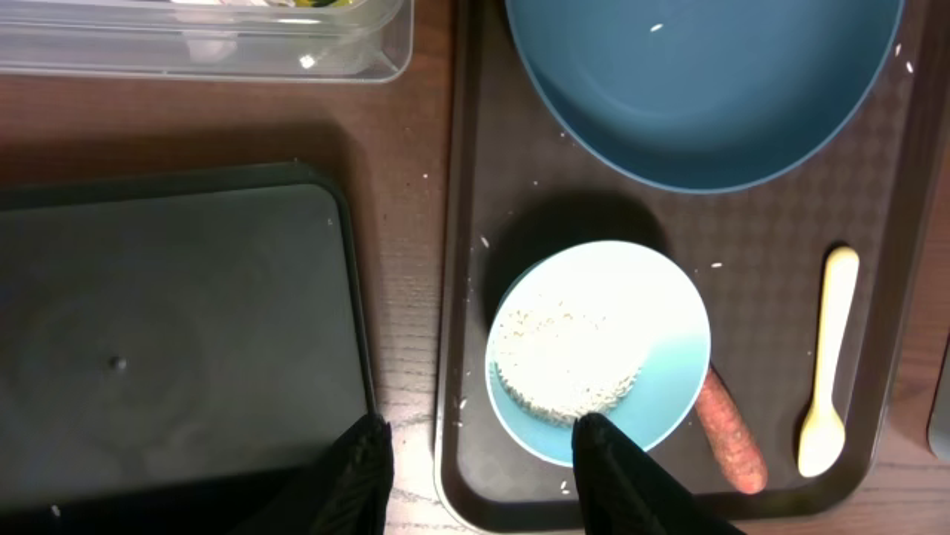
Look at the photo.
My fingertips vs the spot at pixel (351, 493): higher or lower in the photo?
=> higher
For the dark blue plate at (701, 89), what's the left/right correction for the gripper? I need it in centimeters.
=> right: 12.7 centimeters
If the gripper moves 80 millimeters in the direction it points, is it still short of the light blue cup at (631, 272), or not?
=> yes
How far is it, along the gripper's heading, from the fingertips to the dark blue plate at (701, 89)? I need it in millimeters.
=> 219 millimeters
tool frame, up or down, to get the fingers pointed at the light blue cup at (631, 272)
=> down
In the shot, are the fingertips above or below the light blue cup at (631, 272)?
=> below
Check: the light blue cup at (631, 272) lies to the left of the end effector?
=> no
